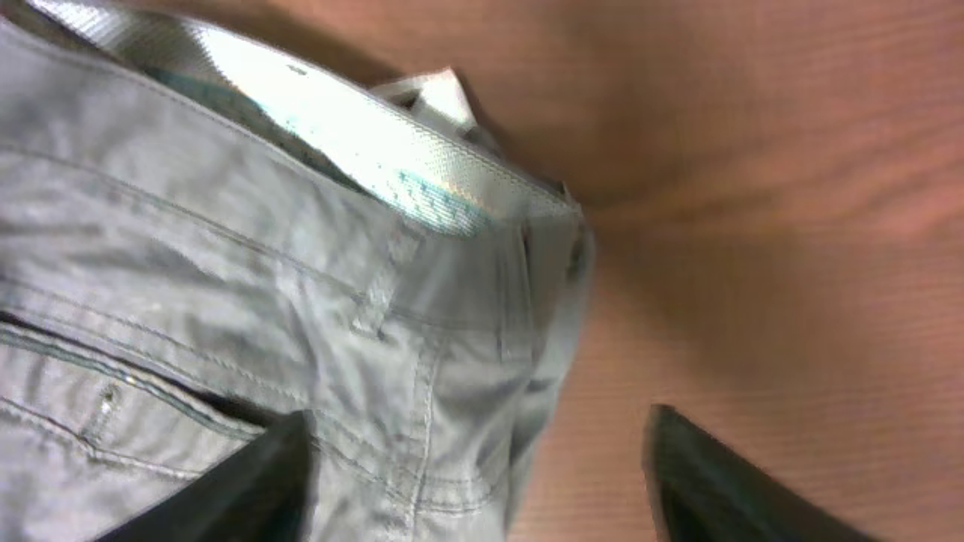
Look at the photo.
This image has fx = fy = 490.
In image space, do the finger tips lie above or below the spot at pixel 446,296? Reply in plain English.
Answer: The finger tips appear below the spot at pixel 446,296 in the picture.
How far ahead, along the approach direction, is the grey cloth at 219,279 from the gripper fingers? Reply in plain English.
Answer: Counting only the direction the gripper points, the grey cloth at 219,279 is ahead of the jaw tips by 122 millimetres.
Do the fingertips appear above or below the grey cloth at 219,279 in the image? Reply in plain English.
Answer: In the image, the fingertips are below the grey cloth at 219,279.
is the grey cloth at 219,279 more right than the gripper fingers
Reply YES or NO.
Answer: NO
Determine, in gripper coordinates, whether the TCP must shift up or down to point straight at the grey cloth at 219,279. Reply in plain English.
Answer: To aim directly at the grey cloth at 219,279, the end effector must shift, in its own frame, down.
